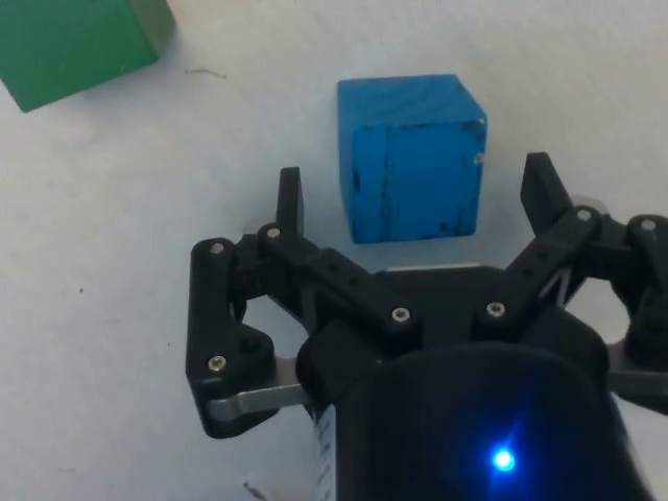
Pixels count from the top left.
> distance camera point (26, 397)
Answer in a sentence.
From the viewpoint of this photo, point (26, 397) is 0.343 m away.
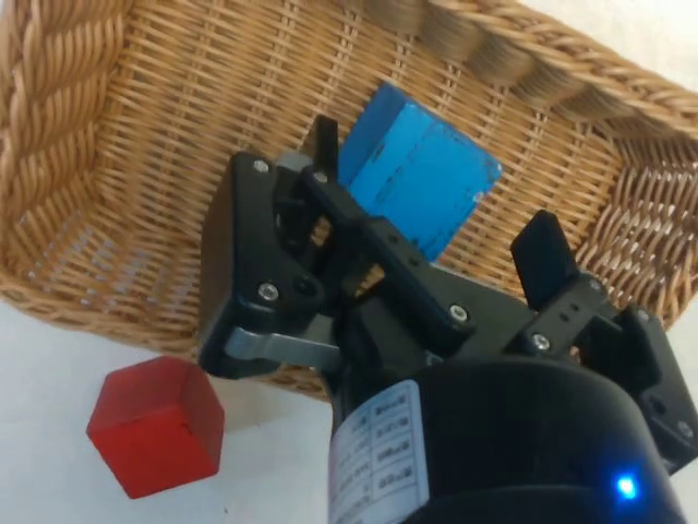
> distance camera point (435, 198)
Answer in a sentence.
From the viewpoint of this photo, point (435, 198) is 0.263 m away.
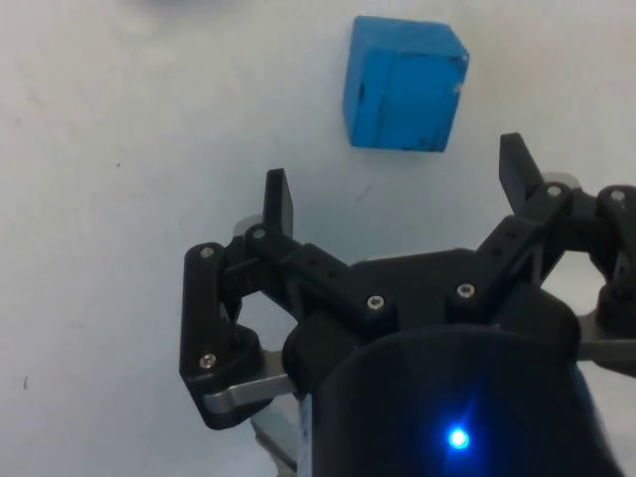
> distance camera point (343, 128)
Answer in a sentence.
From the viewpoint of this photo, point (343, 128) is 0.347 m away.
